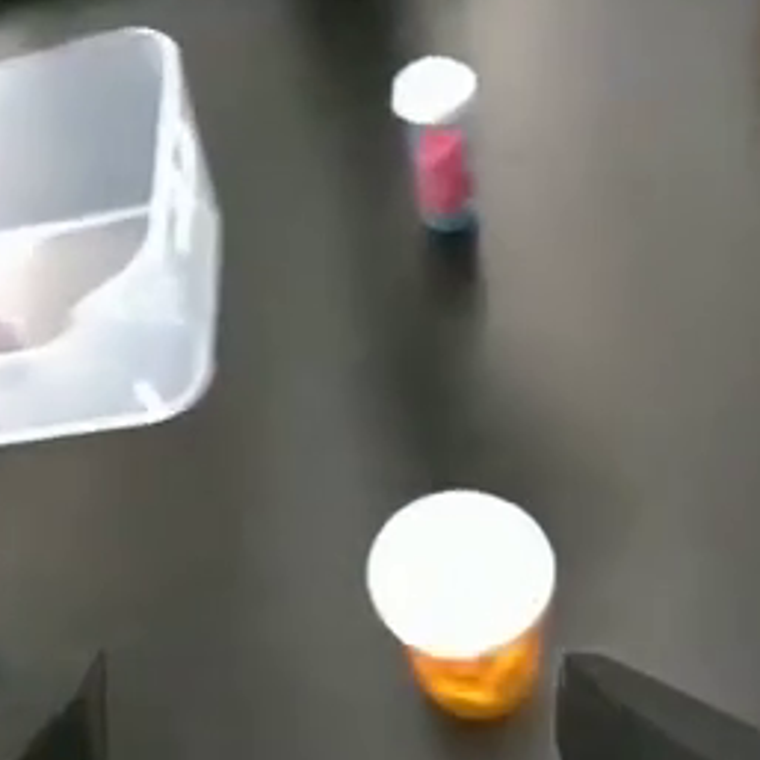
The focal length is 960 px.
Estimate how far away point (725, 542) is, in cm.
29.5
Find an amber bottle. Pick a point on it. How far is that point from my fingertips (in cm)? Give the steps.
Where the fingertips would meet: pixel (339, 691), depth: about 11.0 cm
Amber bottle: pixel (462, 598), depth: about 24.1 cm
Forward = object depth - fingertip depth = 24.1 - 11.0 = 13.1 cm
Right of the fingertips: about 4.3 cm
Down from the fingertips: about 0.0 cm
Distance = sqrt(forward^2 + right^2 + down^2) = sqrt(13.1^2 + 4.3^2 + 0.0^2) = 13.8 cm
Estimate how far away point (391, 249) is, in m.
0.39
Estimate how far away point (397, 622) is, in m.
0.24
